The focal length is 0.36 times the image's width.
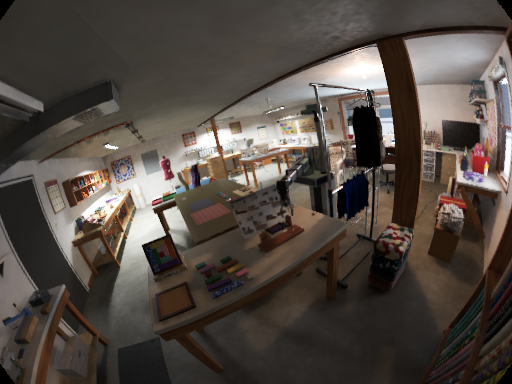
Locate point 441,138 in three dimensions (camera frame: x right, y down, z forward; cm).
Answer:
(442.6, -127.7, 270.4)

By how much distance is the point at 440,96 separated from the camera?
91.49 inches

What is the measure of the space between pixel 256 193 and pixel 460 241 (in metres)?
2.752

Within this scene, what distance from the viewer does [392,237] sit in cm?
128.1

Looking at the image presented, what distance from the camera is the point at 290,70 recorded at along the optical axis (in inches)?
79.15

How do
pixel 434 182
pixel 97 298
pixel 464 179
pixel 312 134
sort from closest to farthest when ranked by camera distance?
1. pixel 464 179
2. pixel 97 298
3. pixel 434 182
4. pixel 312 134

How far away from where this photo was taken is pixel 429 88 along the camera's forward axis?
2488 millimetres

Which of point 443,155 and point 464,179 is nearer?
point 464,179

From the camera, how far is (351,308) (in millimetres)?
1289

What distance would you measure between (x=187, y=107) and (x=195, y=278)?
115.41 inches

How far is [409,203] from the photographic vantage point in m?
1.335

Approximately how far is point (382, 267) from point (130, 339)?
261.1cm

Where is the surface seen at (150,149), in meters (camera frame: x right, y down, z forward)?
(-3.865, -1.557, 5.927)

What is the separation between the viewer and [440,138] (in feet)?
8.953

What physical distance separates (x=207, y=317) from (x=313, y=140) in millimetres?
6835

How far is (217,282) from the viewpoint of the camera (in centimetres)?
91.1

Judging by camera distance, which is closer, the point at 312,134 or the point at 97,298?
the point at 97,298

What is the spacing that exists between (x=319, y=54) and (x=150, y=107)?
223.5cm

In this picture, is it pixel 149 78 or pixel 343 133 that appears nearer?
pixel 149 78

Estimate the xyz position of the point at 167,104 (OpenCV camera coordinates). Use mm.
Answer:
(-1291, -1276, 2289)

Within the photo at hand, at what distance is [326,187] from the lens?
1948 mm

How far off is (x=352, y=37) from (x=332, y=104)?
4.796 m

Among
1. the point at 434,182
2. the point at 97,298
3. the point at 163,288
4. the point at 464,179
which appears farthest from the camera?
the point at 434,182
